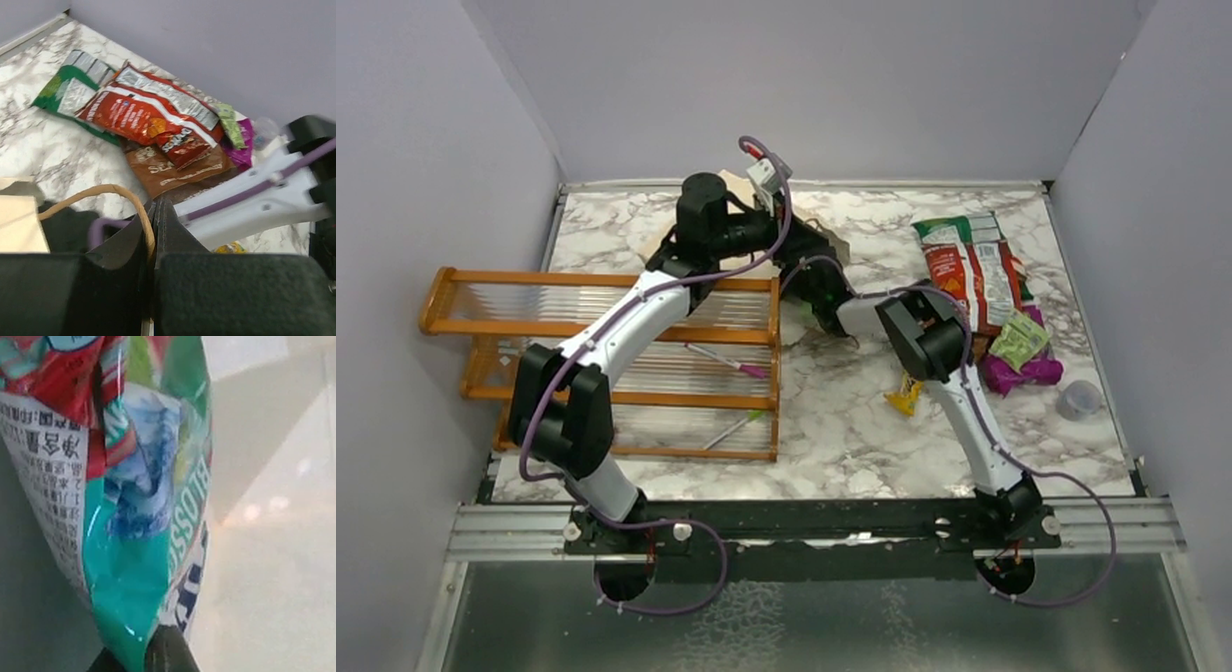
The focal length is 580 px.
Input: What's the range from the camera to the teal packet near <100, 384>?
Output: 10.6 centimeters.
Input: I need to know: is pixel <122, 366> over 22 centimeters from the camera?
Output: No.
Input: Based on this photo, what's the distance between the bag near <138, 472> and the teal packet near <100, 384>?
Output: 1.7 centimeters.
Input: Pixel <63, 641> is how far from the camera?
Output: 15.0 centimeters.
